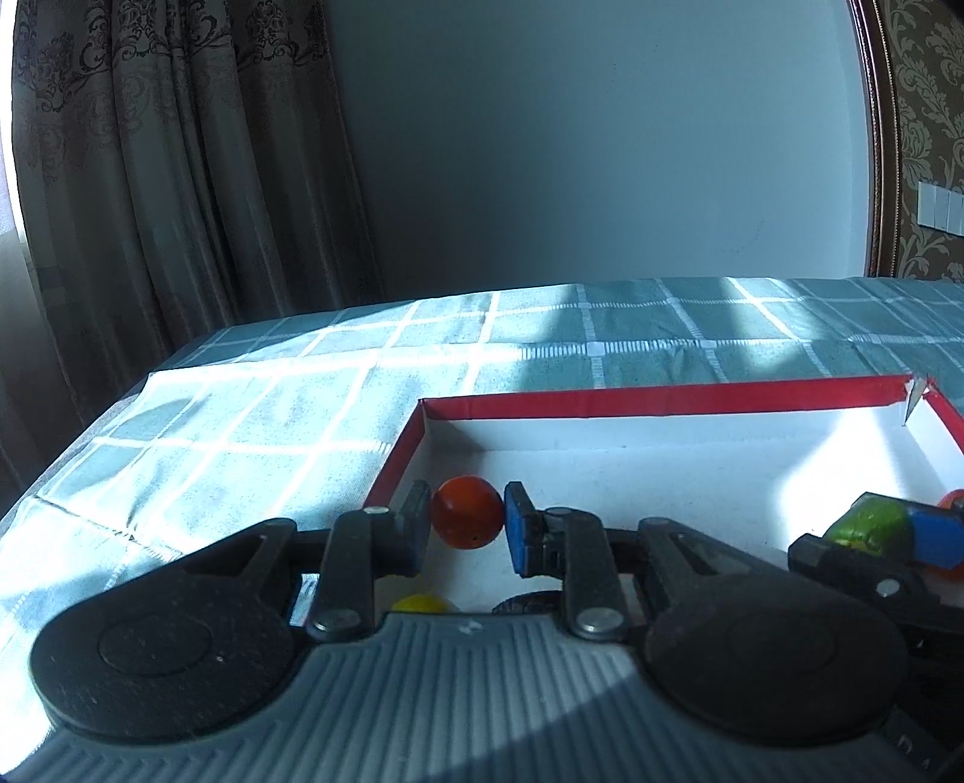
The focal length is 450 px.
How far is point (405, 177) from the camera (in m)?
1.04
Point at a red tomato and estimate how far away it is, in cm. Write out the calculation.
Location: (467, 504)
Edge pixels: (466, 475), (466, 549)
Apparent span = 549 - 475 = 74 px
Actual span: about 2.3 cm
Distance = focal length * actual span / apparent span = 450 * 2.3 / 74 = 14.0 cm
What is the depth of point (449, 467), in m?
0.24
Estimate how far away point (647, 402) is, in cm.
22.2
